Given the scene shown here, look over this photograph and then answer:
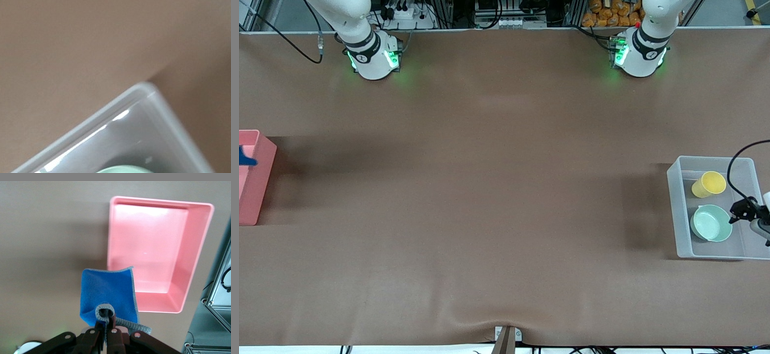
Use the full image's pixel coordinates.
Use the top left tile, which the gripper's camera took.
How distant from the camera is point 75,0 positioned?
41.1 centimetres

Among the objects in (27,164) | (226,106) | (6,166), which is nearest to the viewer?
(27,164)

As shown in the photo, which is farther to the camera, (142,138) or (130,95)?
(142,138)

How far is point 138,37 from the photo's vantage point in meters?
0.40

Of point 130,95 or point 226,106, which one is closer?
point 130,95

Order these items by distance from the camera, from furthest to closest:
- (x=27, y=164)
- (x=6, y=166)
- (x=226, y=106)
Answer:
1. (x=6, y=166)
2. (x=226, y=106)
3. (x=27, y=164)

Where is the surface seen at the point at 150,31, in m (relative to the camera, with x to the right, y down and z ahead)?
(0.044, -0.070, 0.400)

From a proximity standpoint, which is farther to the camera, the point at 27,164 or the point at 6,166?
the point at 6,166

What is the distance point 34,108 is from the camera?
0.41 metres

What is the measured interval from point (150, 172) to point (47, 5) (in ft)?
0.84

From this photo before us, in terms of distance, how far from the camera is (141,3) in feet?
1.32

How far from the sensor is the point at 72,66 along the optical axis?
1.341ft

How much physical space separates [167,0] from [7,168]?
303 millimetres

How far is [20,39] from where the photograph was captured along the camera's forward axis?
0.42m

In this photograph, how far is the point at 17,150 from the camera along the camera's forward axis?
412 mm

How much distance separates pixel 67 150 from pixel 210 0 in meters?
0.27

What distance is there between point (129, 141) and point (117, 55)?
0.11 metres

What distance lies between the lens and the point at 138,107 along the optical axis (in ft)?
1.30

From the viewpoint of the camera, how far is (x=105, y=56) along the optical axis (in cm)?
40.5

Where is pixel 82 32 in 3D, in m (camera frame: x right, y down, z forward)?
(-0.042, -0.069, 0.409)

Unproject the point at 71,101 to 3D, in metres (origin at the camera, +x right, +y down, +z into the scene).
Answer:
(-0.057, 0.020, 0.407)

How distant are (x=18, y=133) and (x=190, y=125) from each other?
0.735ft

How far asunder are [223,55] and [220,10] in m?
0.06
